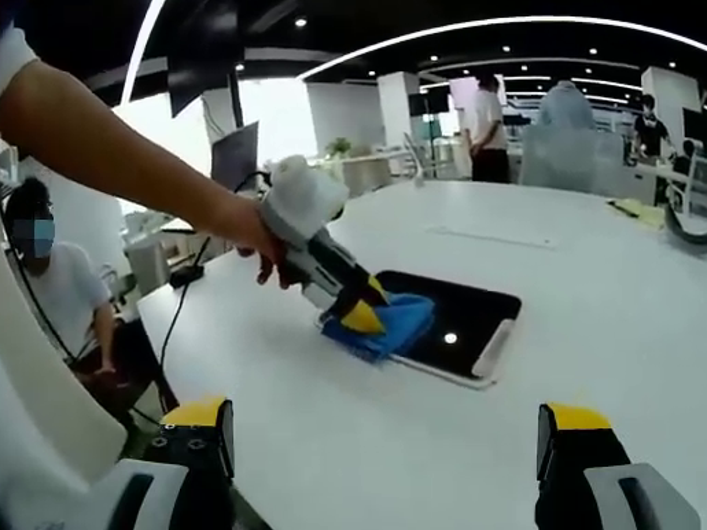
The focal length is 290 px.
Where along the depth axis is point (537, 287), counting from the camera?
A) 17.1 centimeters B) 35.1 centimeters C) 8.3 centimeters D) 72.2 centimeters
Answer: B) 35.1 centimeters
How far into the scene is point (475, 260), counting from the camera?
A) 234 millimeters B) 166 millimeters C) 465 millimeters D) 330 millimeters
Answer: C) 465 millimeters
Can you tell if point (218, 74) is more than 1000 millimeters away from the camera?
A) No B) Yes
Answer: A) No
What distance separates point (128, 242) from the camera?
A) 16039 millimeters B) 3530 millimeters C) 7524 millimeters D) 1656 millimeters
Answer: D) 1656 millimeters
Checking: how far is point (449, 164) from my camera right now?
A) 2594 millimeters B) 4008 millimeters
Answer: B) 4008 millimeters
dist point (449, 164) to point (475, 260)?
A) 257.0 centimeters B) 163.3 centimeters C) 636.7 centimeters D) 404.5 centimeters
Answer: D) 404.5 centimeters
